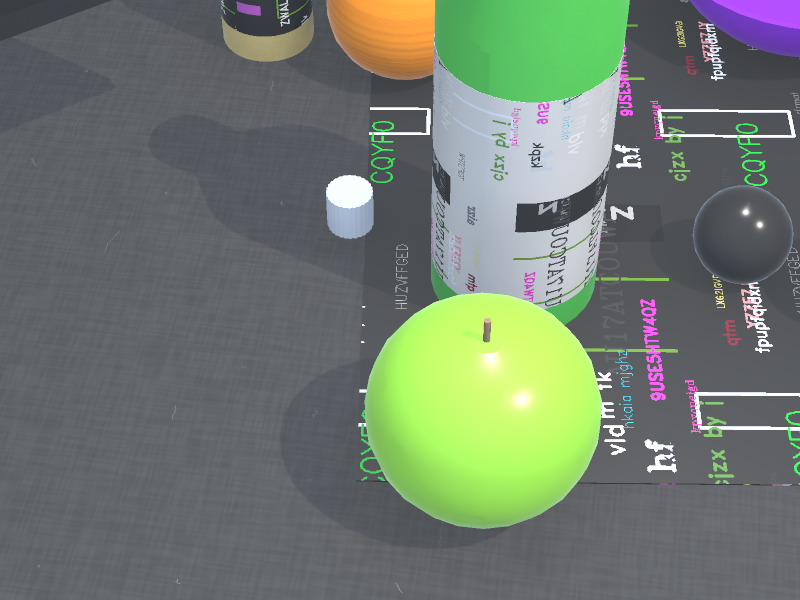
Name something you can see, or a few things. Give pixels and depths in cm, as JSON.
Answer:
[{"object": "cap", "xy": [349, 206], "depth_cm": 69.7}]

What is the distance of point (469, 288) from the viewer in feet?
2.170

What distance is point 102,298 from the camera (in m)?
0.690

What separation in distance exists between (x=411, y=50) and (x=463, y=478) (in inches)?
9.50

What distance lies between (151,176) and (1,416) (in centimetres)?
13.9

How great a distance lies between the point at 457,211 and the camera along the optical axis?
636 millimetres

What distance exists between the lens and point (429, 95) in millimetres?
769

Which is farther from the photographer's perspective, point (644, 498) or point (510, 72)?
point (644, 498)

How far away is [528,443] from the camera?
563 millimetres

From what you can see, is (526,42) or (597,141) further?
(597,141)

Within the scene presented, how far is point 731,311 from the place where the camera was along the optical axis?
68.3 centimetres

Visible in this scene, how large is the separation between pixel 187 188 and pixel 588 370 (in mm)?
226

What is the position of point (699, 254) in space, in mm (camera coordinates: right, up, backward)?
(121, 18, -681)

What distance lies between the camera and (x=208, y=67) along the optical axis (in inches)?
30.86

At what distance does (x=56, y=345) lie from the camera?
673 mm

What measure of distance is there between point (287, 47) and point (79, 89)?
0.319 feet

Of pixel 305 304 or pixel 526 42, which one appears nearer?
pixel 526 42

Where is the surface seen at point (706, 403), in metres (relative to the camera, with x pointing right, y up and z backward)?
(0.118, -0.040, -0.652)
